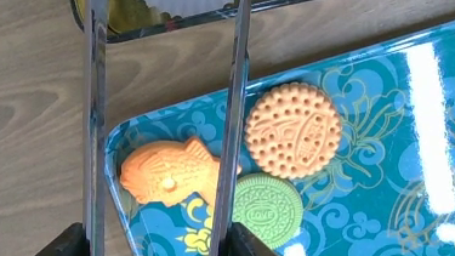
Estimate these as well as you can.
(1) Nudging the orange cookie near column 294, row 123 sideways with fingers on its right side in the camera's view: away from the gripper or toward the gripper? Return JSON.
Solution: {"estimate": "toward the gripper"}
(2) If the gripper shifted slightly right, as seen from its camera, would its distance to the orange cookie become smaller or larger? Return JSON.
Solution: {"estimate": "smaller"}
